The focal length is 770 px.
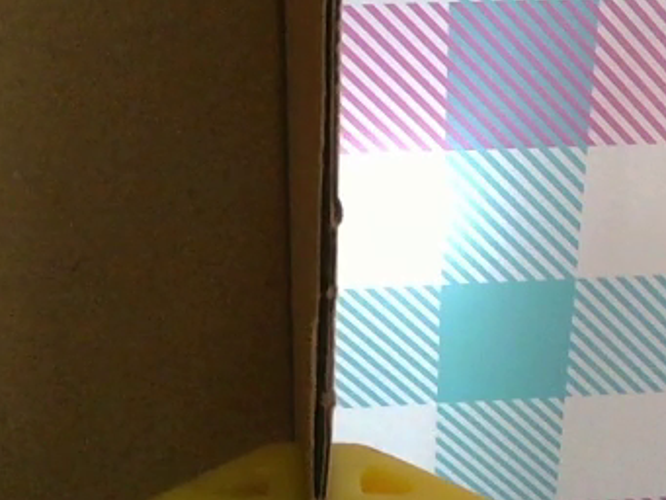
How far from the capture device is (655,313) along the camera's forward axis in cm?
51.6

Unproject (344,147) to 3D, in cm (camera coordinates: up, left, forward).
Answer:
(6.1, -0.7, 45.6)

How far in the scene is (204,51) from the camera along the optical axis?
0.111 m

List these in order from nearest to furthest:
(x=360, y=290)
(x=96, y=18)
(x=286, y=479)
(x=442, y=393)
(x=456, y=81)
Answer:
(x=286, y=479)
(x=96, y=18)
(x=456, y=81)
(x=360, y=290)
(x=442, y=393)

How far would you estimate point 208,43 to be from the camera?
4.35 inches

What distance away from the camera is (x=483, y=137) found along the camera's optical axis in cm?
46.1

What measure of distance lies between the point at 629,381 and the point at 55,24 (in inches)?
19.83

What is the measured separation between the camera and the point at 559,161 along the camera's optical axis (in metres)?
0.471

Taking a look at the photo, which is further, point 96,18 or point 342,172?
point 342,172

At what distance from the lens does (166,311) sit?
0.384 ft

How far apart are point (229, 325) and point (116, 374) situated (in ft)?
0.065

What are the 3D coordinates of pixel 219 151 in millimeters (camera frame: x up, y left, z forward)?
(15, 17, 113)

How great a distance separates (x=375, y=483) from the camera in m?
0.084

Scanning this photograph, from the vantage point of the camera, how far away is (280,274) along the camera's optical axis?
114 mm

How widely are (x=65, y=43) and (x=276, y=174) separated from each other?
3.7 centimetres

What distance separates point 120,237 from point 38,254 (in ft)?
0.044

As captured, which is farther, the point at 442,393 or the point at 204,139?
the point at 442,393
